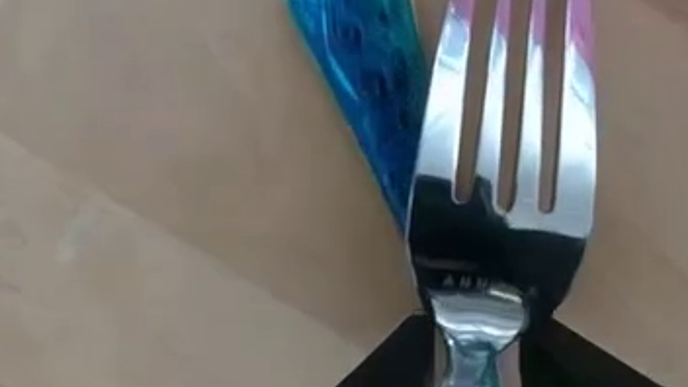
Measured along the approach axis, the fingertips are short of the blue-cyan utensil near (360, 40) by 0.8 centimetres.
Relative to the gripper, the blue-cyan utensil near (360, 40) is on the left.
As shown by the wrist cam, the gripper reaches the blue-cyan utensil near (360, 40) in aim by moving up.
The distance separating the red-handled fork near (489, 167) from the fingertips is 3.0 centimetres.
